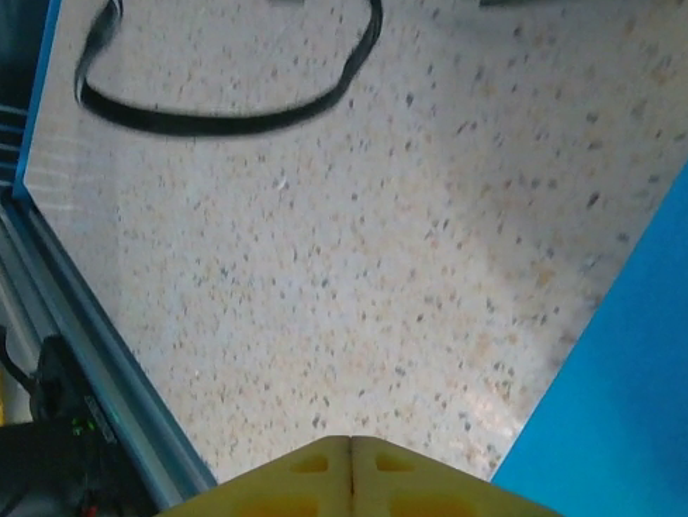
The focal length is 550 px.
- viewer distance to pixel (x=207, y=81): 281 millimetres.
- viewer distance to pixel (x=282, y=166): 236 millimetres.
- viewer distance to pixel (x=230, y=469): 252 millimetres.
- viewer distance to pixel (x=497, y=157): 166 millimetres.
